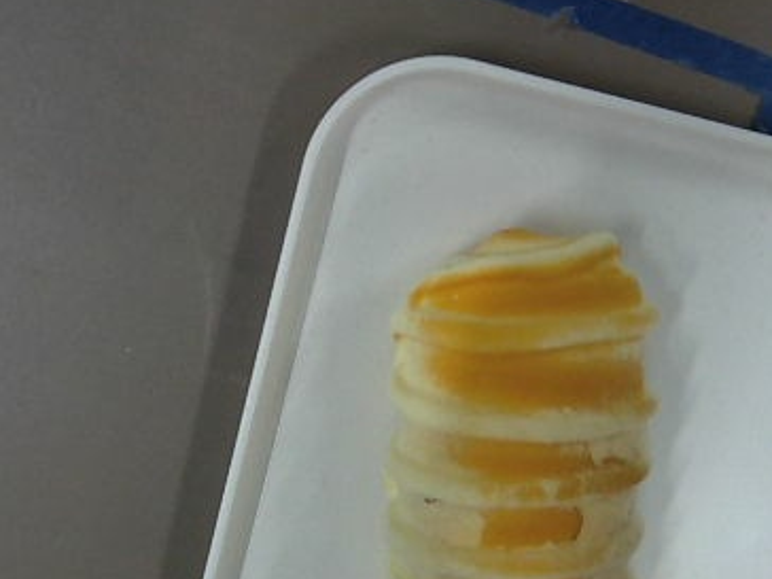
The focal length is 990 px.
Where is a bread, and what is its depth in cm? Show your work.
Position in the image: (518, 471)
Edges: (389, 501), (639, 515)
Size in the image = √((639 - 389)² + (515 - 501)²) = 250 px
Physical size ≈ 6.2 cm
Distance = focal length · physical size / size in the image = 990 · 6.2 / 250 = 24.6 cm
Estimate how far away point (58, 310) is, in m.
0.27
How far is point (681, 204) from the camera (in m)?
0.26
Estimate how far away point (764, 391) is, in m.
0.27
